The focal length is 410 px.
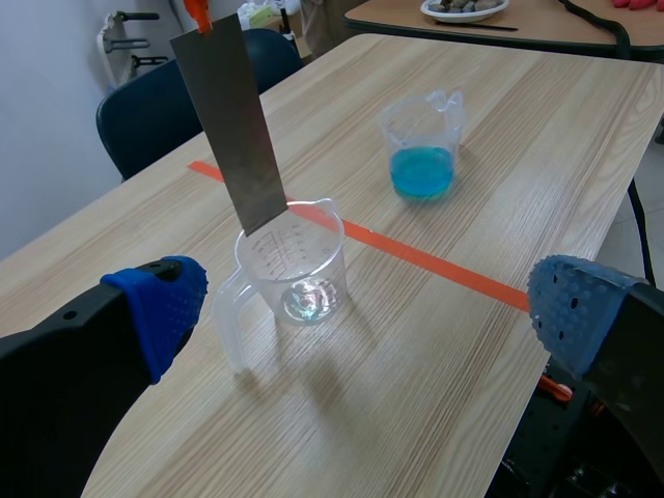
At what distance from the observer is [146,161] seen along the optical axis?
69.5 centimetres

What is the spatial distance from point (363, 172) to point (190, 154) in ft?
0.967

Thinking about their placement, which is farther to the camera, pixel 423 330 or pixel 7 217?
pixel 7 217

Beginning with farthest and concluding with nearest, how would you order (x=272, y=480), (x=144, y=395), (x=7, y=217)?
(x=7, y=217) → (x=144, y=395) → (x=272, y=480)

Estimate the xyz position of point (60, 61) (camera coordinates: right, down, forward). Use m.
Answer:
(-1.219, -0.872, 1.794)

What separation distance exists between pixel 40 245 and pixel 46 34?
68.20 inches

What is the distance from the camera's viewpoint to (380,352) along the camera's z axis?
0.354 m

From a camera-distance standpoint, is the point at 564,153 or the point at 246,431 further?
the point at 564,153

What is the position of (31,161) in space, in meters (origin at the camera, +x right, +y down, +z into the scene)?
(-1.341, -0.427, 1.783)

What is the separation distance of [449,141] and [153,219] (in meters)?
0.386

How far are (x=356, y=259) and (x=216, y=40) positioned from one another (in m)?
0.265

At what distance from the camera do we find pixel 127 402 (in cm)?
8.6

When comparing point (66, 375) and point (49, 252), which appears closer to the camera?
point (66, 375)

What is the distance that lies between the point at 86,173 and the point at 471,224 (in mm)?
2118

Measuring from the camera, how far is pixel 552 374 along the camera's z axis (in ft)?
1.732

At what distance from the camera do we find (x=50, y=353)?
0.068m

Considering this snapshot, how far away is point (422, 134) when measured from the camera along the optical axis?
0.510 m

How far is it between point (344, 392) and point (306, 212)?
0.161 meters

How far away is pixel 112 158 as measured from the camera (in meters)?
0.660

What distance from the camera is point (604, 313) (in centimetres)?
8.2

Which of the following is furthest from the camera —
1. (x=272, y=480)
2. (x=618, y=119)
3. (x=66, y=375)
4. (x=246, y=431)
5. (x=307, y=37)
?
(x=307, y=37)

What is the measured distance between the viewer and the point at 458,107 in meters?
0.455

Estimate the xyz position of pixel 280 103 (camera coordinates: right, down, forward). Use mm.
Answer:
(-98, -277, 730)
